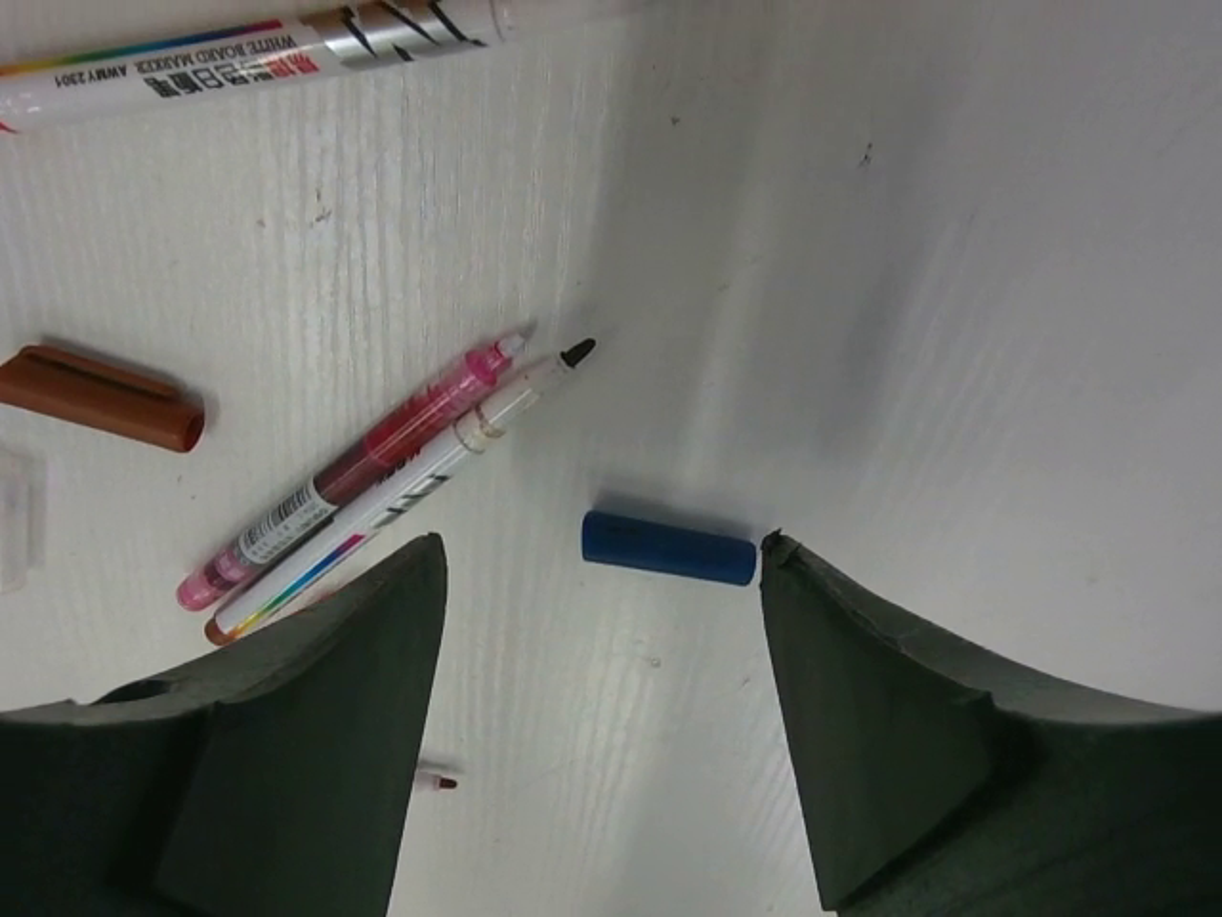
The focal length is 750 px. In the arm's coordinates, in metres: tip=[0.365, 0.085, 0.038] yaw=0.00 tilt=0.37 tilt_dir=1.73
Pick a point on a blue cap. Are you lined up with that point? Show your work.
Blue cap: pixel (613, 539)
Spot straight below the gripper: (610, 473)
Offset right in the picture: about 0.002 m
Offset up in the picture: about -0.013 m
Picture right, in the arm's axes = (cos(yaw), sin(yaw)) = (cos(0.00), sin(0.00)) = (1.000, 0.000)
Picture up, in the arm's axes = (-sin(yaw), cos(yaw)) = (0.000, 1.000)
Move = offset right * picture right + offset up * picture up = 0.002 * (1.000, 0.000) + (-0.013) * (0.000, 1.000) = (0.002, -0.013) m
Target = tip + move = (0.365, 0.085) + (0.002, -0.013) = (0.367, 0.072) m
Distance to move = sqrt(0.002^2 + (-0.013)^2) = 0.013 m
Lined up (within 0.02 m)? 0.013 < 0.02, so yes
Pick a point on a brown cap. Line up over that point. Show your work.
Brown cap: pixel (44, 381)
Spot straight below the gripper: (610, 473)
Offset right in the picture: about -0.123 m
Offset up in the picture: about 0.024 m
Picture right, in the arm's axes = (cos(yaw), sin(yaw)) = (cos(0.00), sin(0.00)) = (1.000, 0.000)
Picture up, in the arm's axes = (-sin(yaw), cos(yaw)) = (0.000, 1.000)
Move = offset right * picture right + offset up * picture up = -0.123 * (1.000, 0.000) + 0.024 * (0.000, 1.000) = (-0.123, 0.024) m
Target = tip + move = (0.365, 0.085) + (-0.123, 0.024) = (0.242, 0.109) m
Distance to move = sqrt((-0.123)^2 + 0.024^2) = 0.125 m
Already lined up (within 0.02 m)? 0.125 >= 0.02, so no
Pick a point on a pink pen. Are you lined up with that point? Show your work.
Pink pen: pixel (468, 381)
Spot straight below the gripper: (610, 473)
Offset right in the picture: about -0.029 m
Offset up in the picture: about 0.026 m
Picture right, in the arm's axes = (cos(yaw), sin(yaw)) = (cos(0.00), sin(0.00)) = (1.000, 0.000)
Picture up, in the arm's axes = (-sin(yaw), cos(yaw)) = (0.000, 1.000)
Move = offset right * picture right + offset up * picture up = -0.029 * (1.000, 0.000) + 0.026 * (0.000, 1.000) = (-0.029, 0.026) m
Target = tip + move = (0.365, 0.085) + (-0.029, 0.026) = (0.336, 0.111) m
Distance to move = sqrt((-0.029)^2 + 0.026^2) = 0.039 m
Lined up (within 0.02 m)? 0.039 >= 0.02, so no
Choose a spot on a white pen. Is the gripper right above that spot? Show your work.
White pen: pixel (358, 524)
Spot straight below the gripper: (610, 473)
Offset right in the picture: about -0.058 m
Offset up in the picture: about -0.011 m
Picture right, in the arm's axes = (cos(yaw), sin(yaw)) = (cos(0.00), sin(0.00)) = (1.000, 0.000)
Picture up, in the arm's axes = (-sin(yaw), cos(yaw)) = (0.000, 1.000)
Move = offset right * picture right + offset up * picture up = -0.058 * (1.000, 0.000) + (-0.011) * (0.000, 1.000) = (-0.058, -0.011) m
Target = tip + move = (0.365, 0.085) + (-0.058, -0.011) = (0.307, 0.074) m
Distance to move = sqrt((-0.058)^2 + (-0.011)^2) = 0.059 m
Lined up (within 0.02 m)? 0.059 >= 0.02, so no
